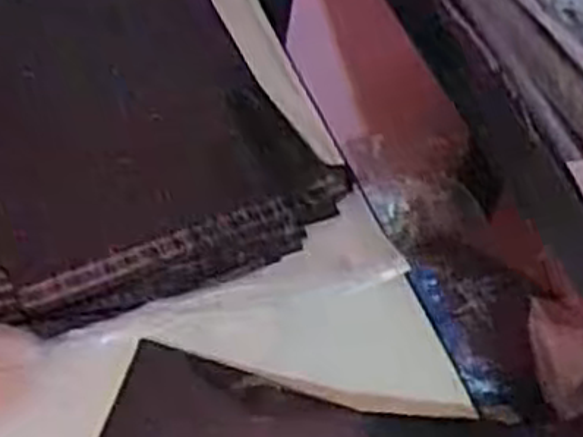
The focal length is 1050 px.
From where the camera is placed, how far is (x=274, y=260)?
2.784 ft

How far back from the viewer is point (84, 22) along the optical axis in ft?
3.30

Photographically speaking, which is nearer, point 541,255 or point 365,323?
point 365,323

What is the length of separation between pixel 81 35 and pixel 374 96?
42.5cm

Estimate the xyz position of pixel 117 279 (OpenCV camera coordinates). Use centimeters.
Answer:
(-13.5, 4.7, 80.8)

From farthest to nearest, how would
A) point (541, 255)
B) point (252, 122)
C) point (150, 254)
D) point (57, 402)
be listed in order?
1. point (541, 255)
2. point (252, 122)
3. point (150, 254)
4. point (57, 402)

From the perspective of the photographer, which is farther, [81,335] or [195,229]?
[195,229]

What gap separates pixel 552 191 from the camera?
1.33 m

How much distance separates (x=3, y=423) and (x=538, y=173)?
2.618 feet

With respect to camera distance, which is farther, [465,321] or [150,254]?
[465,321]

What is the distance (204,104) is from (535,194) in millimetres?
537

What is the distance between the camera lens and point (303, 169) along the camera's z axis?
0.97 metres

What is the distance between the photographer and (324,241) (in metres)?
0.87

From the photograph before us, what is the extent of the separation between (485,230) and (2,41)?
68.4 cm

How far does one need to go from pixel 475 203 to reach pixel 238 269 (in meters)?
0.61

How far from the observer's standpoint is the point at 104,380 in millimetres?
765

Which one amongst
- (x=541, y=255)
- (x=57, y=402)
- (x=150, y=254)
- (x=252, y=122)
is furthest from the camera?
(x=541, y=255)

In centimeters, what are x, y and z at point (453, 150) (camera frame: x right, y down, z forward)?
(20.1, -8.4, 132.7)

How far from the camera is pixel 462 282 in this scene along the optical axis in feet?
4.73

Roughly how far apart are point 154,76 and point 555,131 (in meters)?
0.46

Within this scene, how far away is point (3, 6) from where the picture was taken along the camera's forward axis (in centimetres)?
100.6

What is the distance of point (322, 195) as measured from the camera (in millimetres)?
912

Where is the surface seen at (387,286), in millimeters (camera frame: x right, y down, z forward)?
(77, 55, 846)
